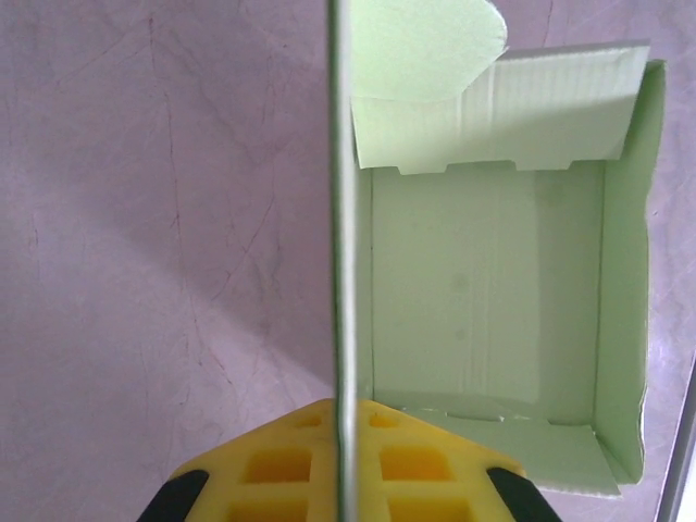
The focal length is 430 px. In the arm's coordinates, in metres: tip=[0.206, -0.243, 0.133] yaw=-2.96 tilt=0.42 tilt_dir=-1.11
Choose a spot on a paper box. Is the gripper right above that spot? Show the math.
Paper box: pixel (489, 295)
Where the gripper would land: (372, 324)
Offset right in the picture: about 0.054 m
Offset up in the picture: about 0.013 m
Picture right, in the arm's axes = (cos(yaw), sin(yaw)) = (cos(-2.96), sin(-2.96)) = (-0.984, -0.181)
Picture up, in the arm's axes = (-sin(yaw), cos(yaw)) = (0.181, -0.984)
Move = offset right * picture right + offset up * picture up = 0.054 * (-0.984, -0.181) + 0.013 * (0.181, -0.984) = (-0.051, -0.023) m
Target = tip + move = (0.206, -0.243) + (-0.051, -0.023) = (0.155, -0.266) m
Distance to move = sqrt((-0.051)^2 + (-0.023)^2) = 0.056 m
Lined up (within 0.02 m)? 0.056 >= 0.02, so no
